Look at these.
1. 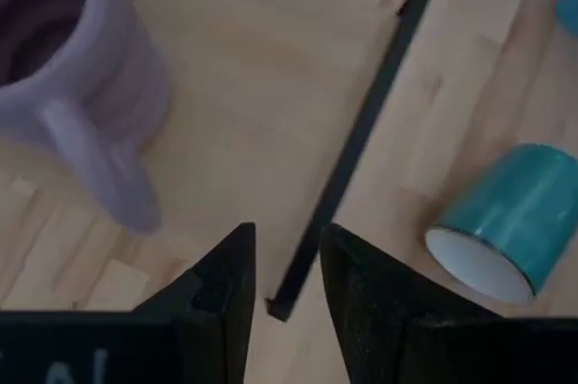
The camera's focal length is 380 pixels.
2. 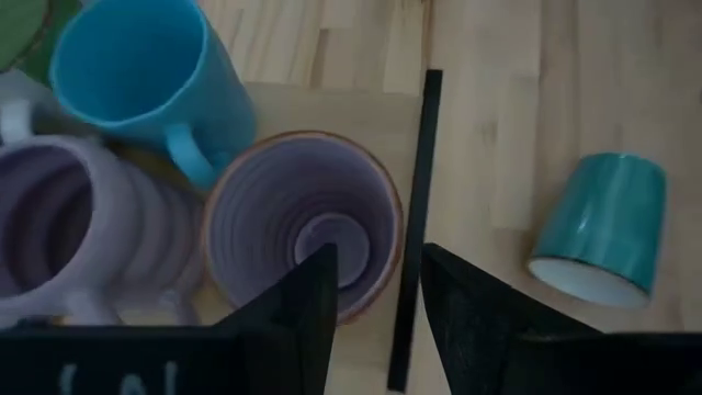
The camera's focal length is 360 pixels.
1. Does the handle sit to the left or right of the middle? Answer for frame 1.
Left
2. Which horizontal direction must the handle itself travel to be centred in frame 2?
Right
